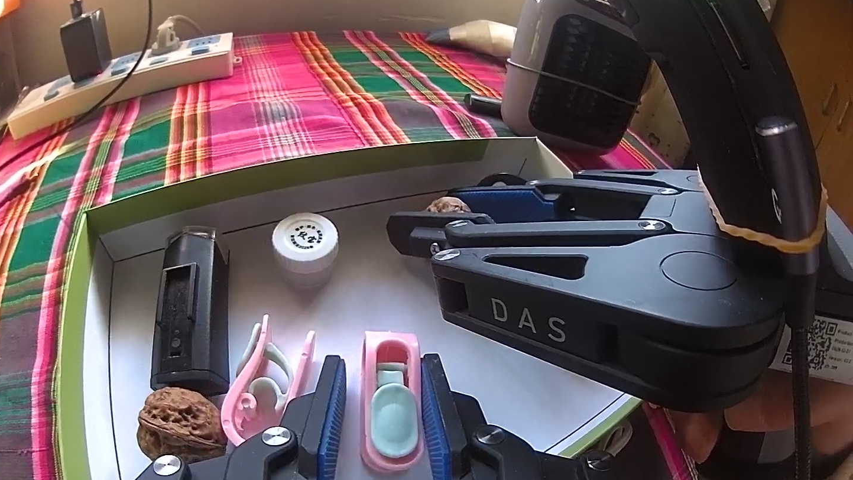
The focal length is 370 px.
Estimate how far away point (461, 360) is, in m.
0.138
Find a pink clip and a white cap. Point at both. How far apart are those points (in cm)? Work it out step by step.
Pink clip: pixel (381, 347), depth ≈ 11.6 cm
White cap: pixel (306, 237), depth ≈ 14.1 cm
Gap across the image ≈ 4.8 cm
Depth gap = 14.1 - 11.6 = 2.5 cm
Total distance = sqrt(gap across the image^2 + depth gap^2) = sqrt(4.8^2 + 2.5^2) = 5.4 cm
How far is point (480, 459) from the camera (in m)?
0.072
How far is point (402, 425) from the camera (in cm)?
9.8
